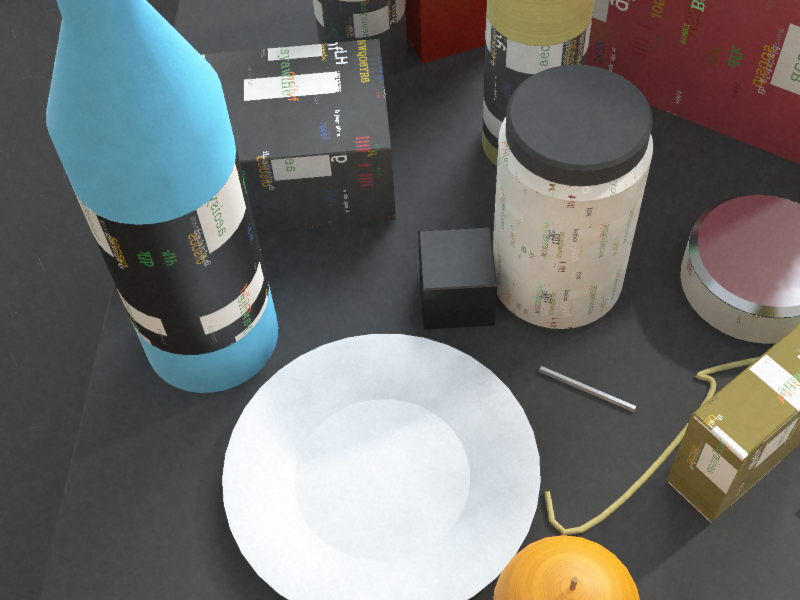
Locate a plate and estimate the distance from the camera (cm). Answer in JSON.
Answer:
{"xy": [381, 473], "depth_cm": 56.7}

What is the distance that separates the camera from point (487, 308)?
1.985 ft

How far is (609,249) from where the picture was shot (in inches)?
21.97

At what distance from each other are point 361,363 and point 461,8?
26.1 cm

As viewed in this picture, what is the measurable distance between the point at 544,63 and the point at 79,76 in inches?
10.73

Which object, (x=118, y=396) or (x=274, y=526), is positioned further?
(x=118, y=396)

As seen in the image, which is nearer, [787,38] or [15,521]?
[787,38]

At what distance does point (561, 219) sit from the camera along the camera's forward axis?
53.1 cm

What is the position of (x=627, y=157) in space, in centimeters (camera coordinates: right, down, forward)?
(10.6, -6.6, 50.8)

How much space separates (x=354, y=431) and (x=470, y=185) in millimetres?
185

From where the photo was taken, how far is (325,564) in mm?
535

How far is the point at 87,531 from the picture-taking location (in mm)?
560

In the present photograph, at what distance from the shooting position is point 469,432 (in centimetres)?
57.5

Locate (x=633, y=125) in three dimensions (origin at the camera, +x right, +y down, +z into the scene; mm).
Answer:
(110, -83, 517)

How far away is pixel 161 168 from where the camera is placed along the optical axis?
45.4 centimetres

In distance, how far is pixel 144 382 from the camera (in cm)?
60.8

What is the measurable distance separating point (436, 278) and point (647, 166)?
5.09 inches

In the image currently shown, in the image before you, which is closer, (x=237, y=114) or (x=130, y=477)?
(x=130, y=477)
